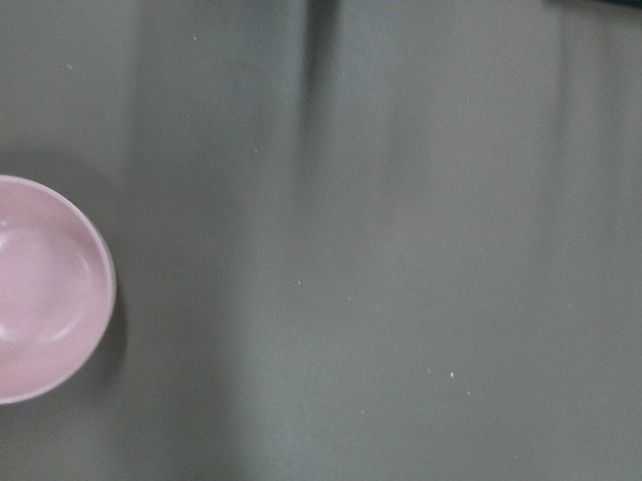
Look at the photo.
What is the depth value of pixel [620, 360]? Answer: Approx. 37.6 centimeters
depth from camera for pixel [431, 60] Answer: Approx. 36.4 centimeters
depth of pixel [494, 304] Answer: Approx. 36.6 centimeters
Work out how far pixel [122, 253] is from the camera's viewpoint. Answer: Approx. 34.1 centimeters
